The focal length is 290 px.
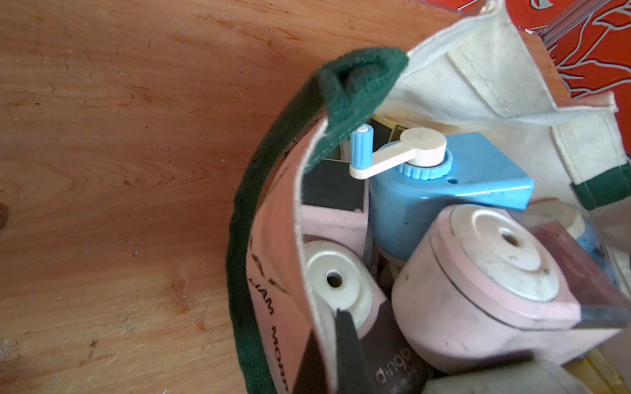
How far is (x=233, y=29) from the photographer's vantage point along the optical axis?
0.34 m

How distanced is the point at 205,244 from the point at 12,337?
4.99 inches

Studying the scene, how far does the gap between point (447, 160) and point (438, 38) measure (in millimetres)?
67

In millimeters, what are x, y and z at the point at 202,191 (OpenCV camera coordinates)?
(-106, -7, 275)

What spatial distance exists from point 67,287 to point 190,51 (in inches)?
9.25

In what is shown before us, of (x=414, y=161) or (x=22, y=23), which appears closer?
(x=414, y=161)

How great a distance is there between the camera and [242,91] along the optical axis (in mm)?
320

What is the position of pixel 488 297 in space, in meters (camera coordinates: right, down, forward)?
(0.070, 0.037, 0.117)

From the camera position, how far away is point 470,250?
0.13m

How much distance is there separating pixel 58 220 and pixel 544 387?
1.044 feet

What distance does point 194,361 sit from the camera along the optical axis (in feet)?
0.78

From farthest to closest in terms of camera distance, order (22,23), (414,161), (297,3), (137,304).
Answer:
(297,3)
(22,23)
(137,304)
(414,161)

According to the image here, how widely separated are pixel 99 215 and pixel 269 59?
234mm

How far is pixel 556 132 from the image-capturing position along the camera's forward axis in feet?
0.70

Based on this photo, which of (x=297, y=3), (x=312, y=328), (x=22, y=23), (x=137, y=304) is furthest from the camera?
(x=297, y=3)

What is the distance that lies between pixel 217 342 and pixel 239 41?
30.2cm

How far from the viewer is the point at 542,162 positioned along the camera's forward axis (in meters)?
0.23

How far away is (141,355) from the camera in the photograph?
0.23 meters

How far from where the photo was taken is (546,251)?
13.8 centimetres

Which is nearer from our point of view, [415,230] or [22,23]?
[415,230]

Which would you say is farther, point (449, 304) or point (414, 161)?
point (414, 161)

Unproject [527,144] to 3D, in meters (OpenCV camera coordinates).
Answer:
(0.171, -0.040, 0.222)

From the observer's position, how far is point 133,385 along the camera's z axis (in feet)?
0.73
